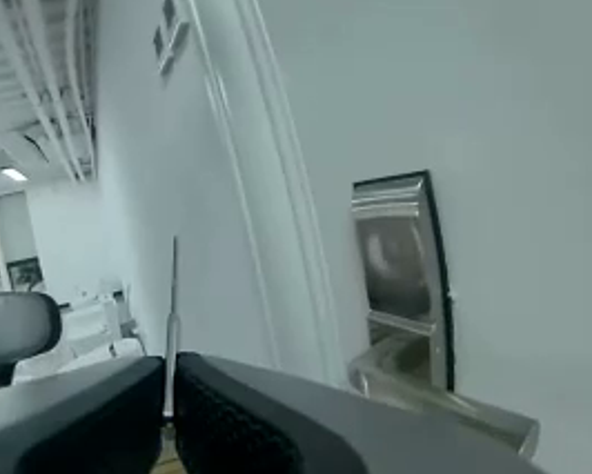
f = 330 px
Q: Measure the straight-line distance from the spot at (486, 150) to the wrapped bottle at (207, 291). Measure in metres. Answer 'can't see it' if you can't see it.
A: can't see it
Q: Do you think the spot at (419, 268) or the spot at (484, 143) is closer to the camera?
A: the spot at (484, 143)
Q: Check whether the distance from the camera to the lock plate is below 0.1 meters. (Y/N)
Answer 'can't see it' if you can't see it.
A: N
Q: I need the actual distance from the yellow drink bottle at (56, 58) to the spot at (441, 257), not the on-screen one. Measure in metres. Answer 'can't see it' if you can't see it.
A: can't see it
